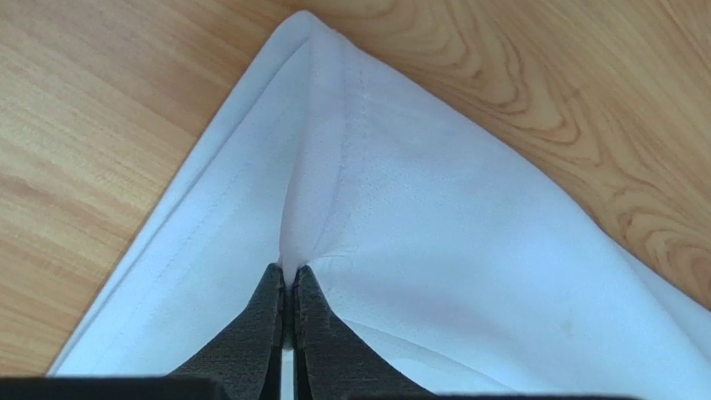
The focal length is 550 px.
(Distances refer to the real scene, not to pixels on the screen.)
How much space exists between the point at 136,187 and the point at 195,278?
0.044m

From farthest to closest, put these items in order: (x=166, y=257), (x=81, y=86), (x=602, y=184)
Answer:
(x=602, y=184), (x=166, y=257), (x=81, y=86)

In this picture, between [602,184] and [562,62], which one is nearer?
[562,62]

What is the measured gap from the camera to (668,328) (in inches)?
11.24

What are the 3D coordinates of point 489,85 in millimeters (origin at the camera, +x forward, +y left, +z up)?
(221, -51, 45)

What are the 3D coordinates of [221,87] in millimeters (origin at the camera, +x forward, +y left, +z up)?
(191, 48, 40)

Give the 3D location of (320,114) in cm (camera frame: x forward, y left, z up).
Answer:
(19.7, 1.3, 3.1)

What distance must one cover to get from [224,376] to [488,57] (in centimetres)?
17.5

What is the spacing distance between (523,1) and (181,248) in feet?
0.522

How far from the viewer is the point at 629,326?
0.279m

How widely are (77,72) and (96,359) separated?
119 mm

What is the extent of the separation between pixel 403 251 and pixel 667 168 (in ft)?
0.422

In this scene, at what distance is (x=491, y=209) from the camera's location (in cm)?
23.5

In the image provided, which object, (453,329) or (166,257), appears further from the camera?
(453,329)

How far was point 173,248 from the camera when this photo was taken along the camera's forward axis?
0.678 feet

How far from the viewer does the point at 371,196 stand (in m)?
0.215

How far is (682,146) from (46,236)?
27.0 centimetres

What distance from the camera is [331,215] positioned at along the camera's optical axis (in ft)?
0.702

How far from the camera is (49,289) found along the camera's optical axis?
0.200 metres

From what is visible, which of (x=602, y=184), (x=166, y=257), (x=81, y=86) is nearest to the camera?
(x=81, y=86)

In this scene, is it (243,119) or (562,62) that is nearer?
(243,119)

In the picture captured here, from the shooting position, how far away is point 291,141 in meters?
0.204

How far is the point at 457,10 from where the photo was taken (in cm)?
20.5
